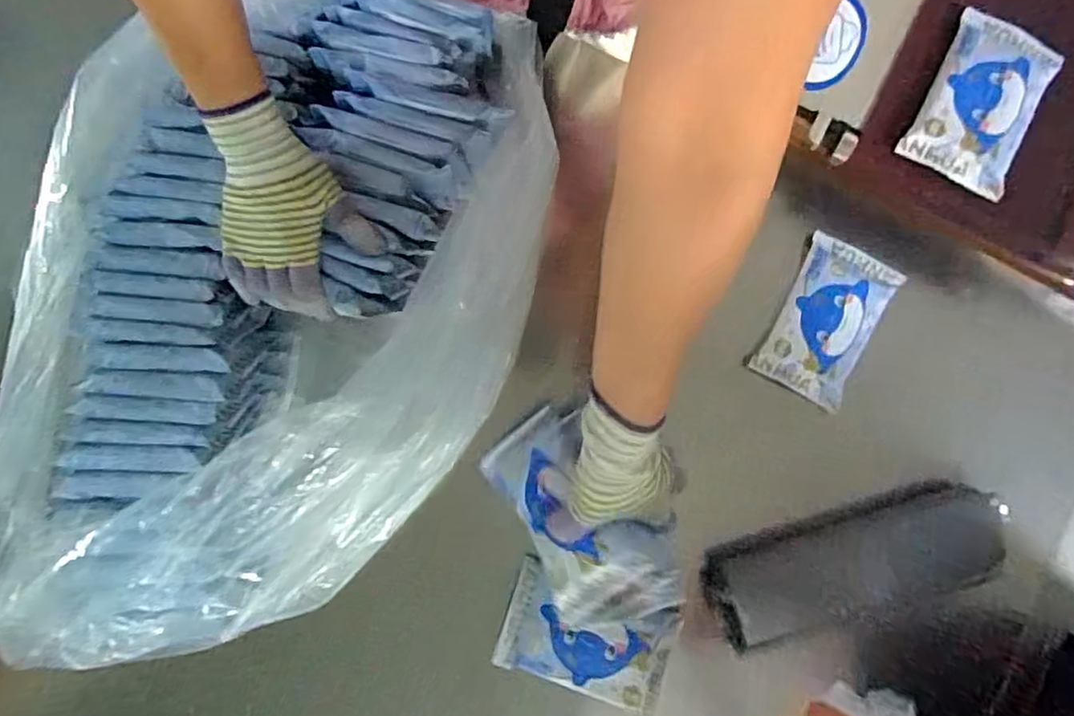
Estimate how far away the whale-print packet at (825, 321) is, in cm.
56.3
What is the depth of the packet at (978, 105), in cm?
51.4
